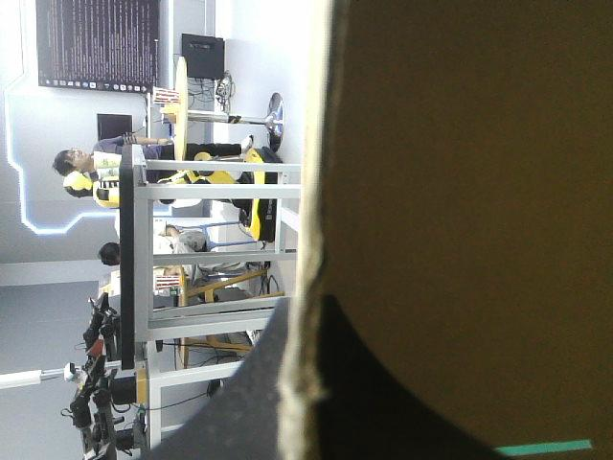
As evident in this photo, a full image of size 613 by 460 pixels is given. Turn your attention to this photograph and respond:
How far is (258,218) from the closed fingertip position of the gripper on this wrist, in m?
3.203

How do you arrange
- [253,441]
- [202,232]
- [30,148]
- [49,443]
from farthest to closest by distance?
[30,148], [202,232], [49,443], [253,441]

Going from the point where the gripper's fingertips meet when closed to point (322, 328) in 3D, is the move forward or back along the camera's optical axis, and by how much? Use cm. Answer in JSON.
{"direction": "back", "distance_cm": 2.2}

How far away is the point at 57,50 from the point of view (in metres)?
4.325

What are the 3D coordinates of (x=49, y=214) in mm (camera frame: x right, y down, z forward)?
(-2448, 77, 4621)

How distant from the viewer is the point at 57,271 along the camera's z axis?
4.726 m

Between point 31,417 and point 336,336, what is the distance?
11.866 ft

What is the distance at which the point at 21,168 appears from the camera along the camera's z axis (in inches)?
175.98

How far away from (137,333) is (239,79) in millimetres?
2956

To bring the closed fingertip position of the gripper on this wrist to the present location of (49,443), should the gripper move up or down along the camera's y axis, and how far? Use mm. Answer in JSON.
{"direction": "down", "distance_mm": 1378}

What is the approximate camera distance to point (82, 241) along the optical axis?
4.754 meters

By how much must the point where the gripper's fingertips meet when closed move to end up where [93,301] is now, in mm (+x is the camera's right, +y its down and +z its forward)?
(-960, 405, 2067)

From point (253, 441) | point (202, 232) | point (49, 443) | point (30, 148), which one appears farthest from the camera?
point (30, 148)

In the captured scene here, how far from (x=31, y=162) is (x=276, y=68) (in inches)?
107.83

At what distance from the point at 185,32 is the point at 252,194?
3337mm

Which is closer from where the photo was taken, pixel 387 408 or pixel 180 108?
pixel 387 408

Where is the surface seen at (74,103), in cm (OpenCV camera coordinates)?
(-212.6, -96.2, 444.8)

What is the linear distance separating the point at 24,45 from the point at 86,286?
89.08 inches

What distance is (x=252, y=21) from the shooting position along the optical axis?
3726 millimetres

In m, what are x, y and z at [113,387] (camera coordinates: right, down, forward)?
(-0.672, 0.645, 1.699)

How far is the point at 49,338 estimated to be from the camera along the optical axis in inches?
148.43

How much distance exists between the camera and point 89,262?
4.793 meters

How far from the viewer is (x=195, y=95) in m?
4.584

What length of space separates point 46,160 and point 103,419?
11.505ft

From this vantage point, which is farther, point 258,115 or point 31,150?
point 31,150

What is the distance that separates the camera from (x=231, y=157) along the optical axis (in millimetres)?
3330

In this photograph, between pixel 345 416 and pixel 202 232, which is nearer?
pixel 345 416
